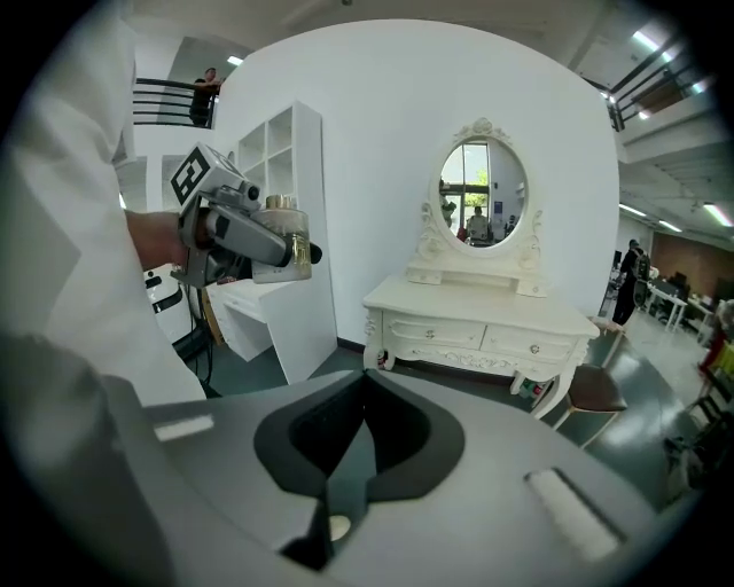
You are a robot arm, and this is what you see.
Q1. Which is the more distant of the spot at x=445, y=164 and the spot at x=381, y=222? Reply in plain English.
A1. The spot at x=381, y=222.

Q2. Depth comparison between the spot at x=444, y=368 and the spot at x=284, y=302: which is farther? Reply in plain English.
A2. The spot at x=444, y=368 is further away.

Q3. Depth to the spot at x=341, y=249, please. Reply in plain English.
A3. Close to 117.3cm.

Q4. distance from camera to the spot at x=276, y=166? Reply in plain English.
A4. Roughly 93.9cm.

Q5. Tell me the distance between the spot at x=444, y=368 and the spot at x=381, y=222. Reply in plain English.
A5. roughly 105.5cm

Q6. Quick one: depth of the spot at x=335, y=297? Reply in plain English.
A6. I'd estimate 134.2cm.

